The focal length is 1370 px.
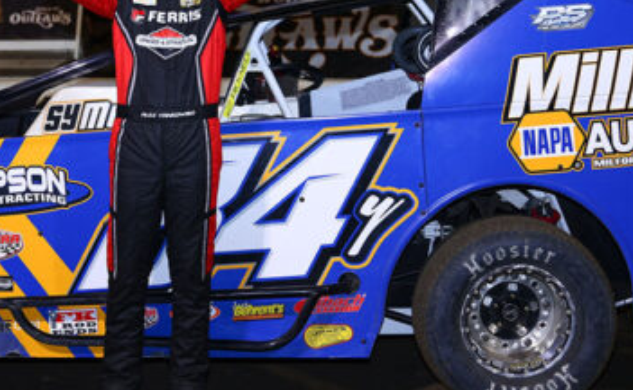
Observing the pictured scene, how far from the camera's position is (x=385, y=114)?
5105mm

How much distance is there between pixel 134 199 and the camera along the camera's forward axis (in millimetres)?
4929

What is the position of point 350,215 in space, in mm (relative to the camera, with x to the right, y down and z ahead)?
(127, 77, 5126)

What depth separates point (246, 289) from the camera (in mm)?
5221

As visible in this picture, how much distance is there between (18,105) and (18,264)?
0.76 m

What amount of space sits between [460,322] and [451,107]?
792 millimetres

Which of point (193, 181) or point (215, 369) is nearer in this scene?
point (193, 181)

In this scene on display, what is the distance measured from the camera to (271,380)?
18.9ft

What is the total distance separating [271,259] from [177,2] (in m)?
1.03

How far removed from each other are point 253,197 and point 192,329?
1.78ft

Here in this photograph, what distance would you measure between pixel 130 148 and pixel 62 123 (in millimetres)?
956

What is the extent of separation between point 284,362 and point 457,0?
72.3 inches

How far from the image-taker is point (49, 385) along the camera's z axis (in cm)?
568

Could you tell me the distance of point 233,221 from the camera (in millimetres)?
5186

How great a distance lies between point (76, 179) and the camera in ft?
16.8

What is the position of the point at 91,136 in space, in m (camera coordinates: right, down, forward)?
(-0.85, -0.22, 5.12)

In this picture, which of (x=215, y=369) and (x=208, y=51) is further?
(x=215, y=369)

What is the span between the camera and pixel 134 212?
4935 mm

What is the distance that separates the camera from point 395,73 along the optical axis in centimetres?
613

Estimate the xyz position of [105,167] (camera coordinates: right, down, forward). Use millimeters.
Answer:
(-794, -105, 5112)
